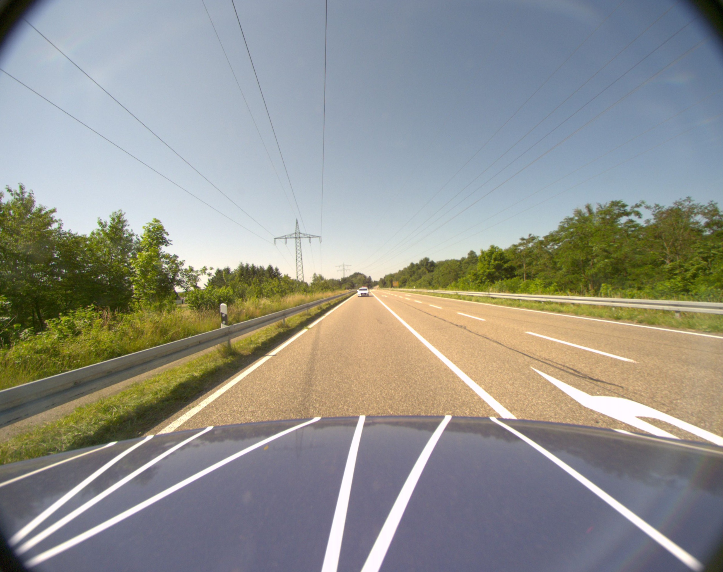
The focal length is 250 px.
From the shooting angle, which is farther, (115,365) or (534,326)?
(534,326)

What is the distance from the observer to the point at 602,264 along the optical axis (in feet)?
58.3

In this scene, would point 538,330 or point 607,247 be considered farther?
point 607,247

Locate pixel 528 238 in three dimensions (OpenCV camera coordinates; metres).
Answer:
(19.03, -5.77, 29.14)

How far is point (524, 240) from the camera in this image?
29529 mm

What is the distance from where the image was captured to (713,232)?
1677cm

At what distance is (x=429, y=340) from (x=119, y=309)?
18.8 m

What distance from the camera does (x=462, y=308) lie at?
54.5 feet

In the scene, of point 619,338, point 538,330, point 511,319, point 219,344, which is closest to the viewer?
point 219,344

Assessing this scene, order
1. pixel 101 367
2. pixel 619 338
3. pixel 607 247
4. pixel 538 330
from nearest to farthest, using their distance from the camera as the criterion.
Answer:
pixel 101 367, pixel 619 338, pixel 538 330, pixel 607 247

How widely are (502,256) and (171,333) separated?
35082mm

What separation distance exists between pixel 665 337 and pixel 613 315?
9.31 feet

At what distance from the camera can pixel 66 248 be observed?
1397 centimetres

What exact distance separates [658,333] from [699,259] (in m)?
11.9

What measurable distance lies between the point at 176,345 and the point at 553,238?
3175 cm

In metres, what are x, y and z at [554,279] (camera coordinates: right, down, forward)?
(17.80, -0.81, 23.60)

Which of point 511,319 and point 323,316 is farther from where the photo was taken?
point 323,316

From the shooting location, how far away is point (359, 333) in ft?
29.3

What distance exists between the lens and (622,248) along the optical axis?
19563 mm

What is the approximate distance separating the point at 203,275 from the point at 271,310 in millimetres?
6353

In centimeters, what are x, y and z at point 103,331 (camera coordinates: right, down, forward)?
(-734, 120, 717)

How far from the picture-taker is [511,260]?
32910 millimetres

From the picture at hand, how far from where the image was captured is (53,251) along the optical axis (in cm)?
1475
